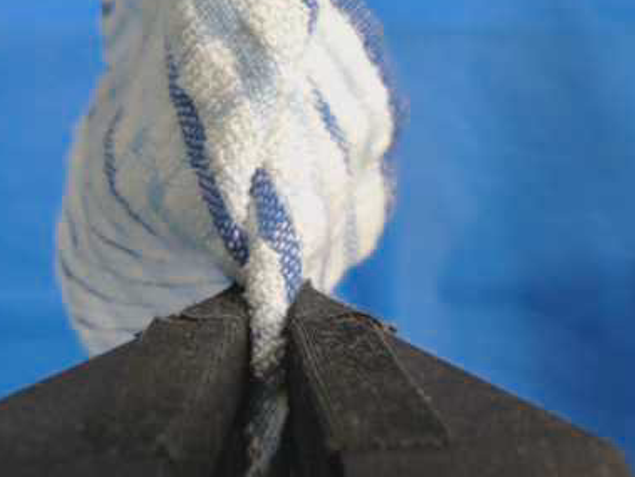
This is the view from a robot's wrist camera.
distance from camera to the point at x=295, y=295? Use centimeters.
14.1 centimeters
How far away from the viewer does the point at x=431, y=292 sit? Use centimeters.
64.4 centimeters
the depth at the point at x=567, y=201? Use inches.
26.7 inches
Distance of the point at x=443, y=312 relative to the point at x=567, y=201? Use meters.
0.112 meters
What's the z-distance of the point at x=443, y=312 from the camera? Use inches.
25.2 inches
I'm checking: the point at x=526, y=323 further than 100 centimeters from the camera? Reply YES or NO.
NO
